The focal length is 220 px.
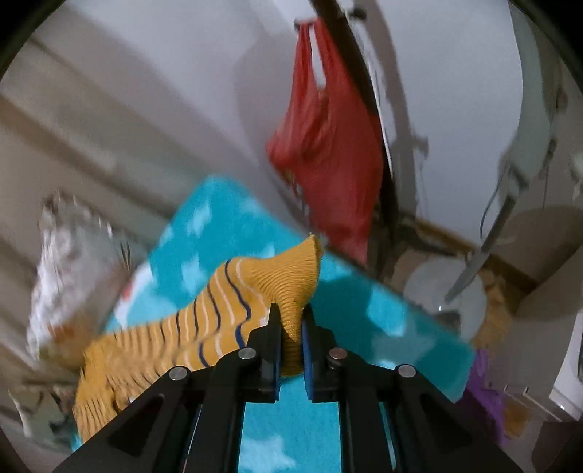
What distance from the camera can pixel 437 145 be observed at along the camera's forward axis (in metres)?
0.521

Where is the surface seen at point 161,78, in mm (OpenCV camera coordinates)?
(-271, -370, 315)

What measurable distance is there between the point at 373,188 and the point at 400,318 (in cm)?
39.5

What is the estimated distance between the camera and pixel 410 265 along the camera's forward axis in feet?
2.813

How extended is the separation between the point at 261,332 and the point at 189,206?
0.373 metres

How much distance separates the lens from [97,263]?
32.3cm

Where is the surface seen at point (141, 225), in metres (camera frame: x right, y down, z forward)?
(-0.293, -0.050, 0.379)

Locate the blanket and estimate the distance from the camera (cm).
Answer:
(226, 233), 31.5 cm

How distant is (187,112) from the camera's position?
407 millimetres

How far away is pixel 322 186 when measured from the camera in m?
0.461

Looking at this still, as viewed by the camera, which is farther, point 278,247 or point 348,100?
point 348,100

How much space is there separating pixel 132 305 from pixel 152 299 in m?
0.072

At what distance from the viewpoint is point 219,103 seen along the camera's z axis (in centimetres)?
44.8

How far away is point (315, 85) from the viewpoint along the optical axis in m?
0.309

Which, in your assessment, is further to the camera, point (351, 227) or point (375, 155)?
point (351, 227)

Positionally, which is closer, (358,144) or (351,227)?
(358,144)

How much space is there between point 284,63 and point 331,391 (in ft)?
2.391

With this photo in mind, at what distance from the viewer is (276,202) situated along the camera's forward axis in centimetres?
73.9

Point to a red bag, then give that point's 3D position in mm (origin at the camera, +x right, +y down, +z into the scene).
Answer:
[328, 146], at (75, -196, 385)
